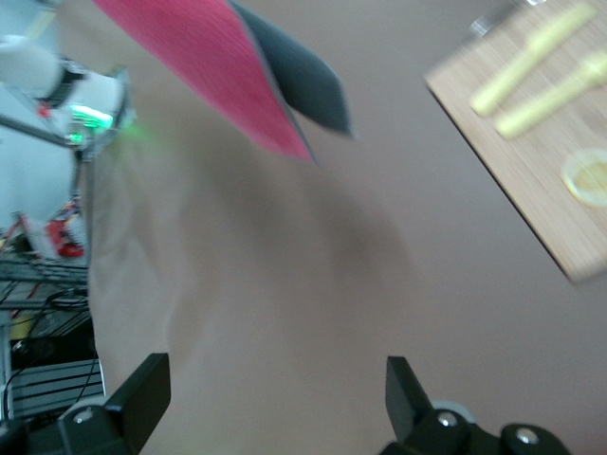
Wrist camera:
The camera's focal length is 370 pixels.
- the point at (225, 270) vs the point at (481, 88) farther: the point at (225, 270)
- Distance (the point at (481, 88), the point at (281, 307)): 445 millimeters
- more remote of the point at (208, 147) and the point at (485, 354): the point at (208, 147)
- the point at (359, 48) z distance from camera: 623 millimeters
